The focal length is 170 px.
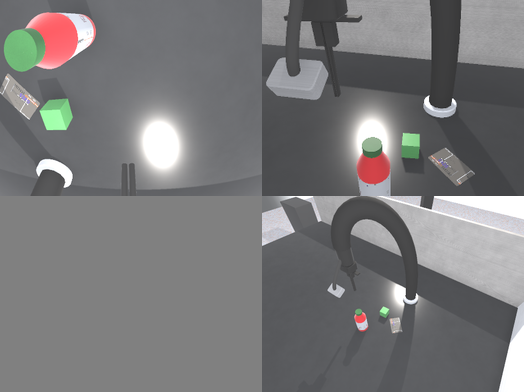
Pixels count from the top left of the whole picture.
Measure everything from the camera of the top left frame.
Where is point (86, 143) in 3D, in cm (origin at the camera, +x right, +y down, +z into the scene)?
(-8.8, 8.9, 31.6)

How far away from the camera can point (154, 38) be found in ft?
0.758

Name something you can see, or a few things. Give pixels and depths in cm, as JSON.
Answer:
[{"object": "cube", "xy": [56, 115], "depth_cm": 24.4}, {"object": "bottle", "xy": [48, 41], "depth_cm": 11.3}, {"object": "card", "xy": [19, 97], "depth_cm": 27.1}]

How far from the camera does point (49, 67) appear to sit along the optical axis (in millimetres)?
140

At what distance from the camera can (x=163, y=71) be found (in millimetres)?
253

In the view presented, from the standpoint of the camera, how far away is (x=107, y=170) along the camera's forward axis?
351 mm

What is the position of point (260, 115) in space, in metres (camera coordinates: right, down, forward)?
(0.278, 0.037, 0.290)

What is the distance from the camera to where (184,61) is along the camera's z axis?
9.66 inches

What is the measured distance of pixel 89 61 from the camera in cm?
24.6

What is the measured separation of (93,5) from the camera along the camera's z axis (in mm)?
209

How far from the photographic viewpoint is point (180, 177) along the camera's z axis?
366 mm
